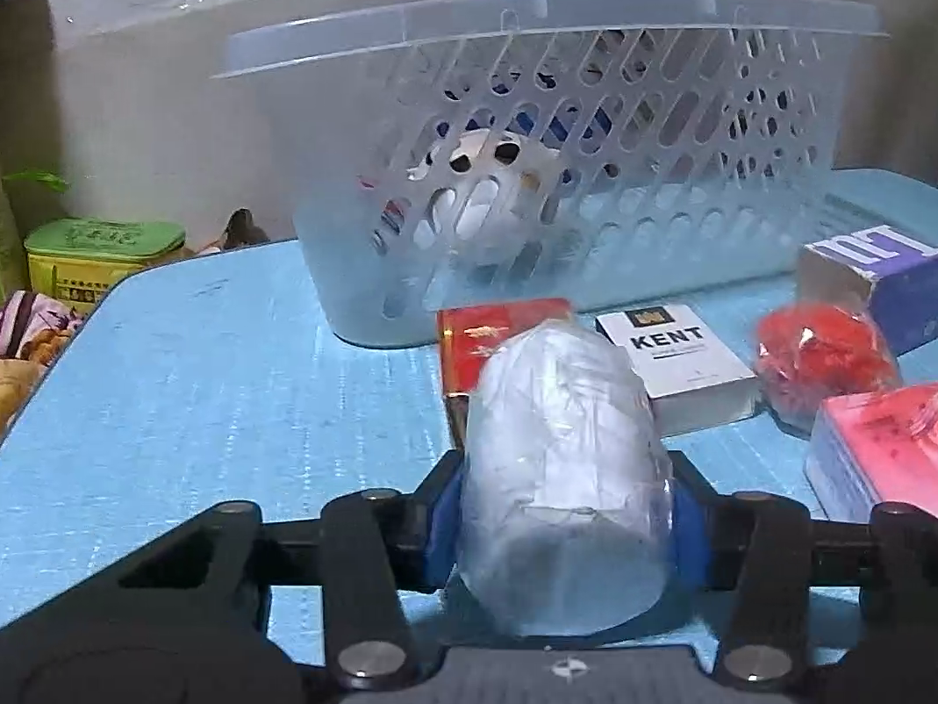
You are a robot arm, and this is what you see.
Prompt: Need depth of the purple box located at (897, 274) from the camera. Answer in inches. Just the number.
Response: 8.2

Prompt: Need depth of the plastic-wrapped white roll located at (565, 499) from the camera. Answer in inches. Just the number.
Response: 4.5

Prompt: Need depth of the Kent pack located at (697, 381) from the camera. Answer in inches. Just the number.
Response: 7.6

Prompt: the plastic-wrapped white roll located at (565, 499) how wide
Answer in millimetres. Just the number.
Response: 41

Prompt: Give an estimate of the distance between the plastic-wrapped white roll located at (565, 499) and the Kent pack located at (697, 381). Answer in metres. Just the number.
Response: 0.091

